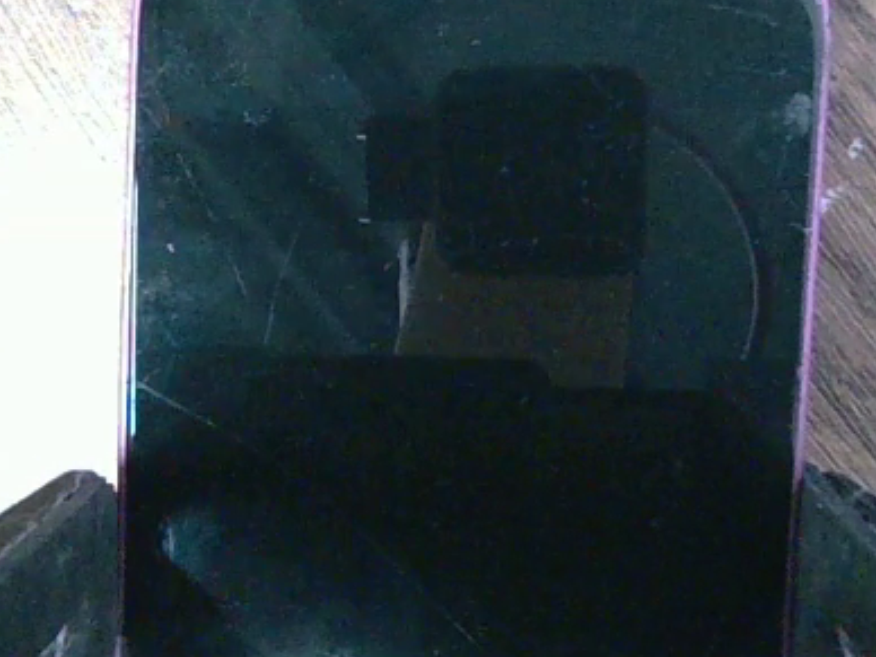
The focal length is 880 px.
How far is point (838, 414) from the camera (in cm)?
10.7
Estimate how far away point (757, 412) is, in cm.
8.8
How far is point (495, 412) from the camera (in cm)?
8.9
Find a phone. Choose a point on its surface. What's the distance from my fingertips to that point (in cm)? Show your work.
Where the fingertips would meet: pixel (452, 525), depth ≈ 9.5 cm
Phone: pixel (479, 152), depth ≈ 8.8 cm
Ahead = object depth − fingertip depth = 8.8 − 9.5 = -0.7 cm
Right of the fingertips ≈ 0.3 cm
Down from the fingertips ≈ -4.0 cm
Distance = √(ahead² + right² + down²) = √((-0.7)² + 0.3² + (-4.0)²) = 4.1 cm
